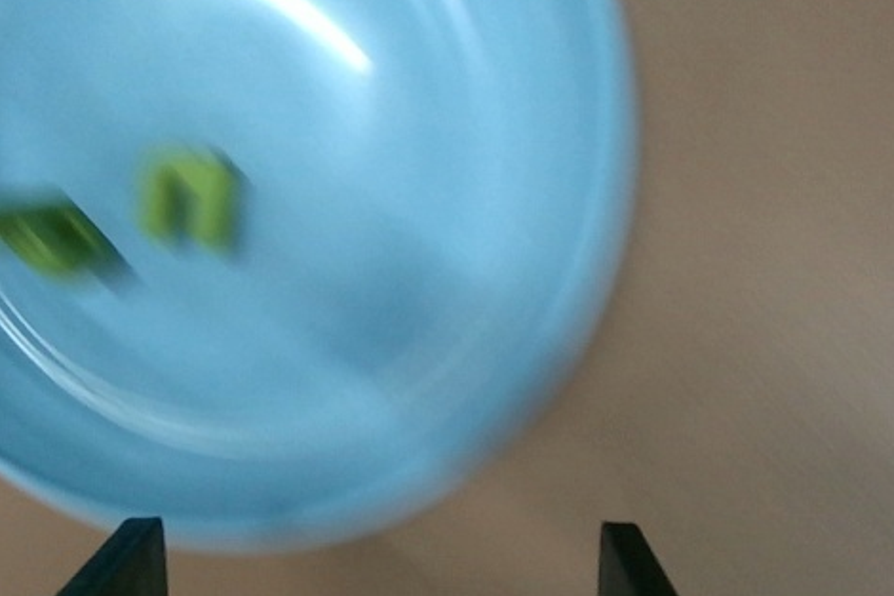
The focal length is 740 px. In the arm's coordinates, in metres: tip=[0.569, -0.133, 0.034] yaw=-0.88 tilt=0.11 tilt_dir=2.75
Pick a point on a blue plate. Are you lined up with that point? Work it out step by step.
Blue plate: pixel (383, 48)
Going straight down, the gripper lands at: (403, 491)
Offset right in the picture ≈ 0.000 m
Offset up in the picture ≈ 0.116 m
Picture right, in the arm's axes = (cos(yaw), sin(yaw)) = (cos(-0.88), sin(-0.88)) = (0.637, -0.771)
Picture up, in the arm's axes = (-sin(yaw), cos(yaw)) = (0.771, 0.637)
Move = offset right × picture right + offset up × picture up = 0.000 × (0.637, -0.771) + 0.116 × (0.771, 0.637) = (0.089, 0.074) m
New position = tip + move = (0.569, -0.133) + (0.089, 0.074) = (0.658, -0.059) m
Distance to move = √(0.089² + 0.074²) = 0.116 m
Lined up (within 0.02 m)? 0.116 ≥ 0.02, so no
